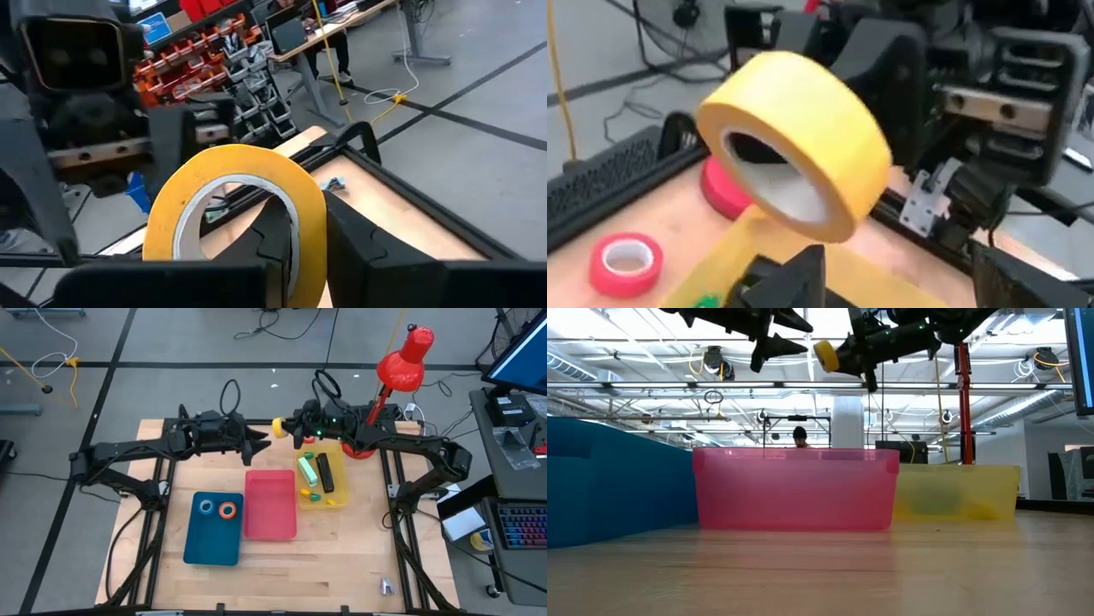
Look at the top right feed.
(1) What lateral offset do the fingertips have to make up to be aligned with the yellow tape located at (797,142)?
1. 0.03 m to the left 2. 0.03 m to the right
Solution: 1.
(2) How far forward of the tool tip is the yellow tape located at (797,142), along the tool axis? A rough figure will do.
Solution: 0.01 m
(3) In the gripper's frame, what's the up/down move from the current aim to the yellow tape located at (797,142)?
1. 0.03 m up 2. 0.03 m down
Solution: 1.
